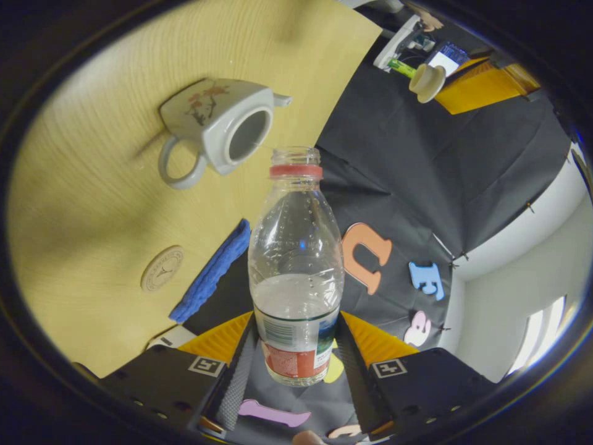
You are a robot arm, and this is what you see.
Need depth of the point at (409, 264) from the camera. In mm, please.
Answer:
961
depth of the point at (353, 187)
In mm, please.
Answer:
1043
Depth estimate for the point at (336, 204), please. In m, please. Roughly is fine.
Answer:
0.90
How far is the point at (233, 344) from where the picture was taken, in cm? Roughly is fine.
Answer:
9
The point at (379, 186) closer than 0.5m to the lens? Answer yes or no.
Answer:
No
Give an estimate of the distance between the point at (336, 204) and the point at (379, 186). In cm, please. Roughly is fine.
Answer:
39
